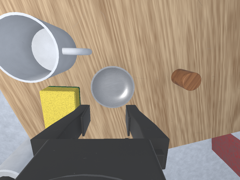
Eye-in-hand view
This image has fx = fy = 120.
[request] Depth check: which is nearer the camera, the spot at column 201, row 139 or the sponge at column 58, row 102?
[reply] the sponge at column 58, row 102
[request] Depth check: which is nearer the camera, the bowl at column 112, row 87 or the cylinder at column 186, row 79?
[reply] the cylinder
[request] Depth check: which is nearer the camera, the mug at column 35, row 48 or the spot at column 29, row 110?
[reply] the mug at column 35, row 48
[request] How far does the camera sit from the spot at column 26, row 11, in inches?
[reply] ~8.4 inches
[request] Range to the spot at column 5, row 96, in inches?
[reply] ~10.1 inches
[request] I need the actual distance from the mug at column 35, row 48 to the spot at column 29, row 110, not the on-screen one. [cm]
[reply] ~14.0 centimetres
